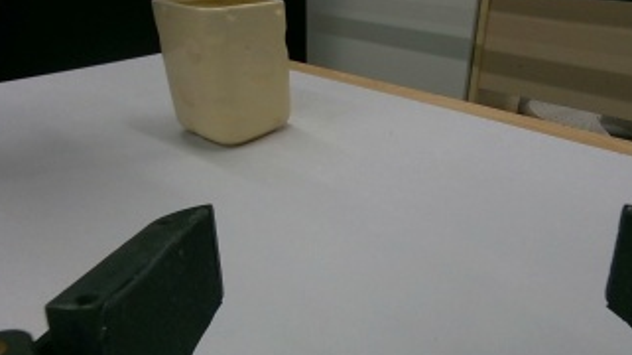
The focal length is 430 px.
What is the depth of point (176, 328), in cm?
7.2
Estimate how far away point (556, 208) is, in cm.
29.1
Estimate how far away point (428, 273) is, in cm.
22.9
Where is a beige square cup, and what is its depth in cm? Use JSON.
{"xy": [221, 32], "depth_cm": 30.7}
